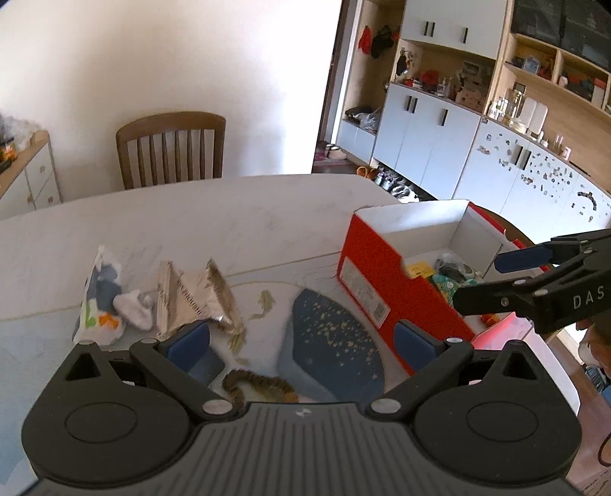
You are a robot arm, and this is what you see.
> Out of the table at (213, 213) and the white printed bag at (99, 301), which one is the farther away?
The table, I'd say.
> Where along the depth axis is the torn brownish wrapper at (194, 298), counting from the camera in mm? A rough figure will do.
The camera is 284 millimetres from the torn brownish wrapper at (194, 298).
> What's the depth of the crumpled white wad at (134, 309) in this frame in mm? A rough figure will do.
It's about 265 millimetres away.
